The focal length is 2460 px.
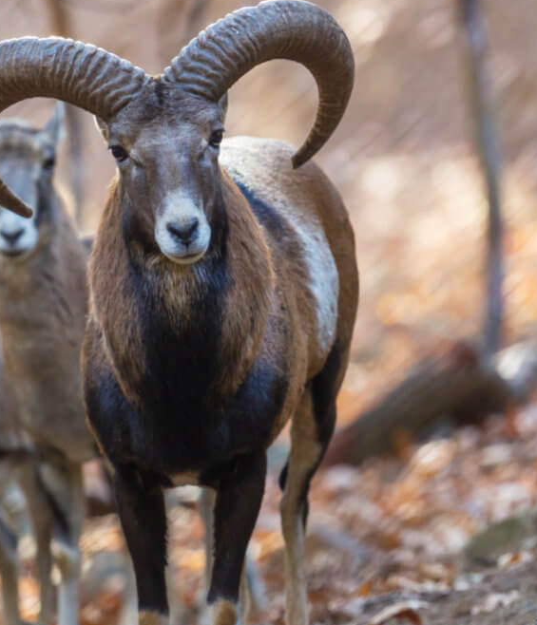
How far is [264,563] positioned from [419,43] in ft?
82.7

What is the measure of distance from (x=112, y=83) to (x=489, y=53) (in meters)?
33.5

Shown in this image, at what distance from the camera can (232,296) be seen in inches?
401

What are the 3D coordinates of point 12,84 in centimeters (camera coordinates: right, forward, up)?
(-109, 1050, 98)

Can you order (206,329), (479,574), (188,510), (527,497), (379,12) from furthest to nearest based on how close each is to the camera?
(379,12) > (188,510) > (527,497) > (479,574) > (206,329)

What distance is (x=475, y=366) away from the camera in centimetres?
2514

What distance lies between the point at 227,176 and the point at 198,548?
1313 centimetres

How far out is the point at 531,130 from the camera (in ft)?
133

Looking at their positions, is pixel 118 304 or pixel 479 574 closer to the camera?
pixel 118 304

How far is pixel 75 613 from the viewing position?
622 inches

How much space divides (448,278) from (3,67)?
2672 cm

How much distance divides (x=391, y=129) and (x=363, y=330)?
8961 mm

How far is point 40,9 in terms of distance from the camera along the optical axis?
54.4 meters

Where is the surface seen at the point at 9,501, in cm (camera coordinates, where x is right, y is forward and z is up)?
(-265, 2515, -194)

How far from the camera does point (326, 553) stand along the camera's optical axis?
2023 centimetres

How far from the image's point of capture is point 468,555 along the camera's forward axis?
16578 millimetres

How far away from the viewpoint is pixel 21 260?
620 inches

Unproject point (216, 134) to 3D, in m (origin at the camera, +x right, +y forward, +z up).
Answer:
(-0.21, 9.98, 0.72)

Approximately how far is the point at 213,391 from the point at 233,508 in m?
0.61

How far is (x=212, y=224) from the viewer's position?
9.92 metres

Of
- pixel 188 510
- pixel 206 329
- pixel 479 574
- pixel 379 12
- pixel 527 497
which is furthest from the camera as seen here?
pixel 379 12

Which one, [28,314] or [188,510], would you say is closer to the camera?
[28,314]

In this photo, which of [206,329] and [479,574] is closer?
[206,329]
